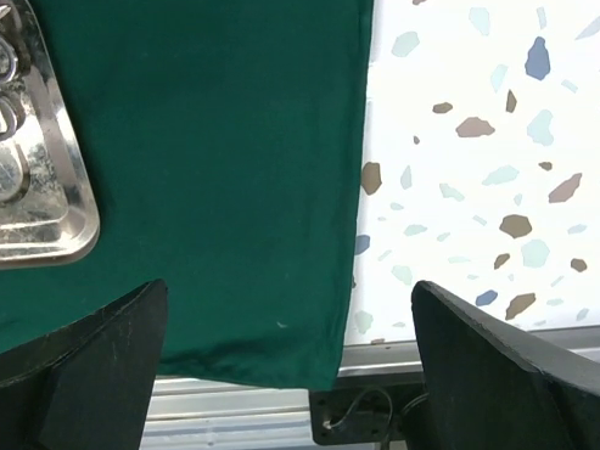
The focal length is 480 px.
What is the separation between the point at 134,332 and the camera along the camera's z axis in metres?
0.12

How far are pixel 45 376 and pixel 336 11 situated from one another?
203 millimetres

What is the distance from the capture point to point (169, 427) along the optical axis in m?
0.38

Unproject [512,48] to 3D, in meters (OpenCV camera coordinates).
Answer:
(0.106, -0.088, 0.240)

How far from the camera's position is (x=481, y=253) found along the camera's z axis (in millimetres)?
304

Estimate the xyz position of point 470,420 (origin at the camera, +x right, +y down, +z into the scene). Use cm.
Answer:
(3.6, 4.1, 10.0)

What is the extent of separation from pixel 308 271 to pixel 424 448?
0.479 feet

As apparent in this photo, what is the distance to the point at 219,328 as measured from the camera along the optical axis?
324 mm

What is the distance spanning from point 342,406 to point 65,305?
0.21 meters

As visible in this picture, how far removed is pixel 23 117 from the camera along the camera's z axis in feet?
0.81

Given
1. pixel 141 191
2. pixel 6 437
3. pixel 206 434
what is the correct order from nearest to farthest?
pixel 6 437
pixel 141 191
pixel 206 434

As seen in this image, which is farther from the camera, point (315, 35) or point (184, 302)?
point (184, 302)

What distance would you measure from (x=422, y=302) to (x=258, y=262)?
172 mm

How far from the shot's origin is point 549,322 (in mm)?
336

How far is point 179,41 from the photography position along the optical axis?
231mm

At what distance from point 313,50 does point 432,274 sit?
0.16m

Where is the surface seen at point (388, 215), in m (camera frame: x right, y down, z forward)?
(0.053, -0.005, 0.288)

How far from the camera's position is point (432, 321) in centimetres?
12.7

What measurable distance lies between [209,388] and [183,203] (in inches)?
6.29

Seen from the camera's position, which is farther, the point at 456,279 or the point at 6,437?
the point at 456,279

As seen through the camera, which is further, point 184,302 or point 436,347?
point 184,302

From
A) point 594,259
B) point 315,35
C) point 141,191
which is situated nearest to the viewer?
point 315,35

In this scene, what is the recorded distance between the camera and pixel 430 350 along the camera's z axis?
130 millimetres
